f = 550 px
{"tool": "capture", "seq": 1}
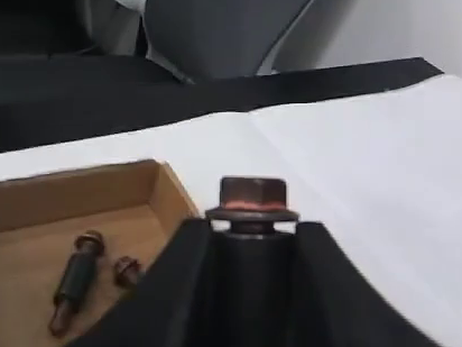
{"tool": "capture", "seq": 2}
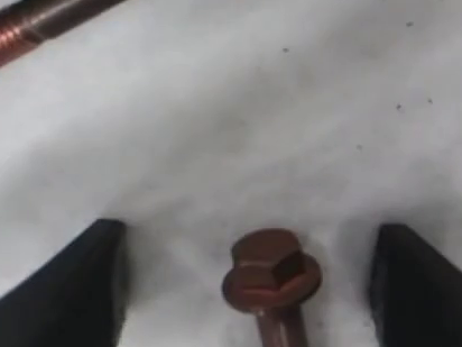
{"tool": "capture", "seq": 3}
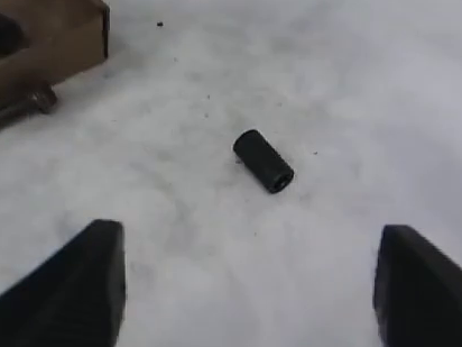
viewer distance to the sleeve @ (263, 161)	30.0 cm.
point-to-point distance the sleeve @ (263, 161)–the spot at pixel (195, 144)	4.4 cm.
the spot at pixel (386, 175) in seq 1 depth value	58.3 cm.
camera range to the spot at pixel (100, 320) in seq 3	10.6 cm.
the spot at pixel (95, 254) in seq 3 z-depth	10.0 cm.
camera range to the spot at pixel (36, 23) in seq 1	222.3 cm.
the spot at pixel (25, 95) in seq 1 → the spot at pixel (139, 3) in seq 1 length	29.9 cm.
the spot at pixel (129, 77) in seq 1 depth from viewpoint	119.8 cm.
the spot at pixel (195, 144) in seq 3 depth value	31.8 cm.
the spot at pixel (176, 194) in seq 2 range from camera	12.7 cm.
